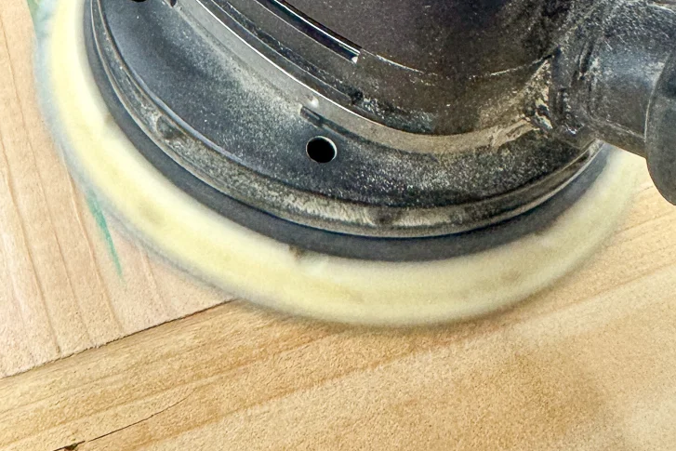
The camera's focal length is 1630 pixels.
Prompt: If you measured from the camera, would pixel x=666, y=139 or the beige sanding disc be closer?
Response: pixel x=666, y=139

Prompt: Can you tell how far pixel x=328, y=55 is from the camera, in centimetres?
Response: 32.2

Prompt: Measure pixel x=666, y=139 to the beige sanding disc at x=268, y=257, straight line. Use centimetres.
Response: 9.0

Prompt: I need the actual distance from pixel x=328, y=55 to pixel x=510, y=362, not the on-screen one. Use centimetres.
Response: 7.2

